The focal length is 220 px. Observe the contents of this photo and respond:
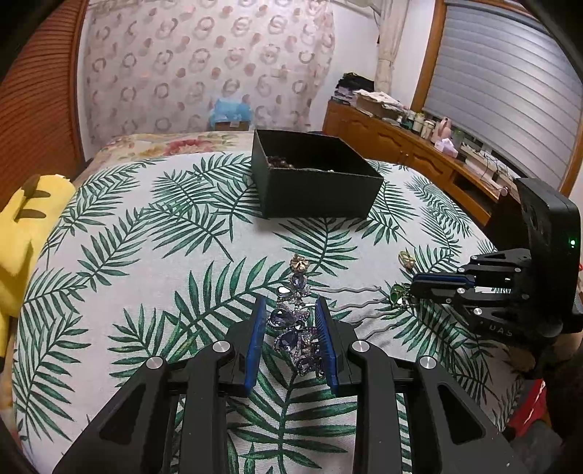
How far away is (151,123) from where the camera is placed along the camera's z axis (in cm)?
147.0

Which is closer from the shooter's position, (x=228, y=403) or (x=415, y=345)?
(x=228, y=403)

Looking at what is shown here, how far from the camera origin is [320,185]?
209 millimetres

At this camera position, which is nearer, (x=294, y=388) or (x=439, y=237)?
(x=294, y=388)

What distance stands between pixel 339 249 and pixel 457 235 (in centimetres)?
23.3

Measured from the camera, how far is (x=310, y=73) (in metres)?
1.644

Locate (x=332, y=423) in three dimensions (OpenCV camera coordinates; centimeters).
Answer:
(2.5, 10.5, 10.2)

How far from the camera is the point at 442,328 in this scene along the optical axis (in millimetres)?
163

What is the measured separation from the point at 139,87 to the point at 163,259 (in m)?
2.068

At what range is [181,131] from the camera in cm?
165.5

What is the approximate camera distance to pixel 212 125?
5.346 feet

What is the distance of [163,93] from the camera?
1336mm

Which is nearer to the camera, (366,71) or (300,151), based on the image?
(300,151)

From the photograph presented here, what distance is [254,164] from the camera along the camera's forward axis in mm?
264

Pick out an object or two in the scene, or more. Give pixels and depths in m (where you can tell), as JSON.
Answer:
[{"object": "wooden sideboard", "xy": [401, 146], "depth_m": 1.328}, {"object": "purple jewelled hair comb", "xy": [297, 328], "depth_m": 0.121}, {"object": "dark open box", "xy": [313, 175], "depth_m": 0.199}, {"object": "yellow plush toy", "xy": [26, 233]}]

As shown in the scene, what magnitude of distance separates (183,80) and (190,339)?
2091mm

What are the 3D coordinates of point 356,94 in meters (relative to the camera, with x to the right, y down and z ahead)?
(0.570, -1.351, 1.571)

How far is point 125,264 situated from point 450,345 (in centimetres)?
29.5
